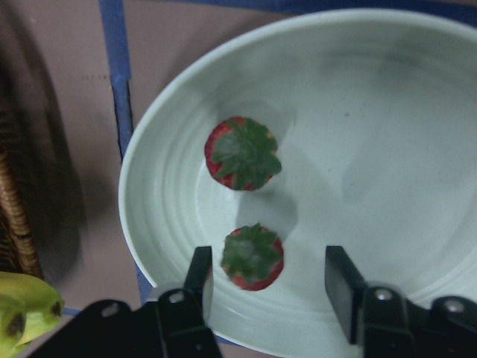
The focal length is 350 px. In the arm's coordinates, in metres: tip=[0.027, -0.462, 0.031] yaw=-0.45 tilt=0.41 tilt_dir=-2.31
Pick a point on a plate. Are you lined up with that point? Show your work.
Plate: pixel (363, 93)
Spot straight below the gripper: (269, 262)
Error right in the picture ≈ 0.033 m
Error up in the picture ≈ 0.072 m
Picture right, in the arm's axes = (cos(yaw), sin(yaw)) = (cos(-0.45), sin(-0.45)) = (0.900, -0.435)
Picture up, in the arm's axes = (-sin(yaw), cos(yaw)) = (0.435, 0.900)
Move = error right · picture right + error up · picture up = 0.033 · (0.900, -0.435) + 0.072 · (0.435, 0.900) = (0.061, 0.050) m
New position = tip + move = (0.027, -0.462) + (0.061, 0.050) = (0.088, -0.412) m
Length of the move = √(0.061² + 0.050²) = 0.079 m
Lined up (within 0.02 m)? 0.079 ≥ 0.02, so no
